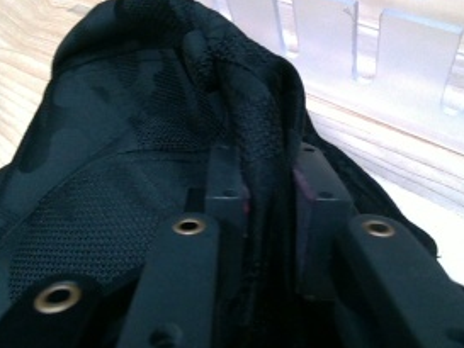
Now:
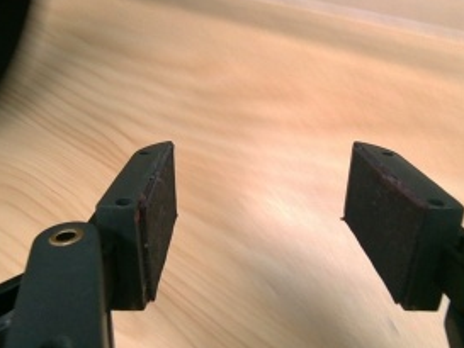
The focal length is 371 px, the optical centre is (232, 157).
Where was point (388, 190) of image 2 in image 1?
on the gripper
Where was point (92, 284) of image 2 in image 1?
on the gripper
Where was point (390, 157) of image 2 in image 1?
on the gripper
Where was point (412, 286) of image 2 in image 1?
on the gripper
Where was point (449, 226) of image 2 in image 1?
on the gripper
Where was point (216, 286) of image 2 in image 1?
out of view
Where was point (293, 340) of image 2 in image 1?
out of view
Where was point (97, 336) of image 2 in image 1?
on the gripper
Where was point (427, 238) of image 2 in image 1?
on the gripper
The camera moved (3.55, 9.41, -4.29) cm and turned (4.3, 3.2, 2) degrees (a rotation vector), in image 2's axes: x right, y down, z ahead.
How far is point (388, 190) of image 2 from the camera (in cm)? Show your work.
Match in image 1: it moves with the camera, so can't triangulate
Depth ≈ 8.6 cm
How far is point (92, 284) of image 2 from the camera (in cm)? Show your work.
Match in image 1: it moves with the camera, so can't triangulate
Depth ≈ 5.6 cm
